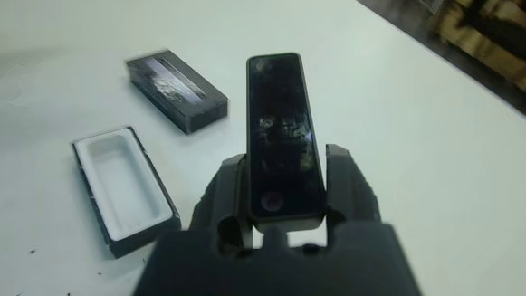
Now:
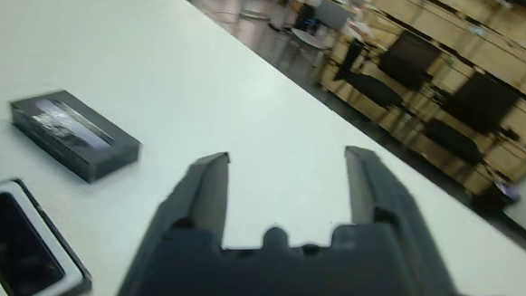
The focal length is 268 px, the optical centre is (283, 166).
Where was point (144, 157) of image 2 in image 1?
[232, 112]
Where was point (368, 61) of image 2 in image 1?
[505, 0]
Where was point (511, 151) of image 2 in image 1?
out of view
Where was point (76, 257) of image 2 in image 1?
[169, 197]
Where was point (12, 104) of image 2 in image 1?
[127, 63]
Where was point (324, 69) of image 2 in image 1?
[444, 14]
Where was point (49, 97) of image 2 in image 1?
[156, 56]
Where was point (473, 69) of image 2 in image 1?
out of view
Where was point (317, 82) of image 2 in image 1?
[434, 32]
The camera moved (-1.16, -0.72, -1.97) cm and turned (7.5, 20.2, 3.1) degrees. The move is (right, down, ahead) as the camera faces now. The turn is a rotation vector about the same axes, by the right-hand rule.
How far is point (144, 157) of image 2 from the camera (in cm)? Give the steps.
In image 1: (232, 112)
Lens distortion: small
With the camera's turn undone = (232, 112) rotated by (-7.5, -20.2, -3.1) degrees = (122, 149)
Disparity in x = 122 - 144 = -22 px
Pixels from centre = 122 - 283 = -161 px
Depth = (focal length · move right - pixels from centre · move ahead) / disparity = (268 · (-1.16) - (-161) · (-1.97)) / (-22) = (-310.88 - 317.17) / (-22) = -628.05 / (-22) = 28.5 cm
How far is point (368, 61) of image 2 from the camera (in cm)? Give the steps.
In image 1: (505, 0)
Lens distortion: too large to triangulate
Depth ≈ 245.6 cm
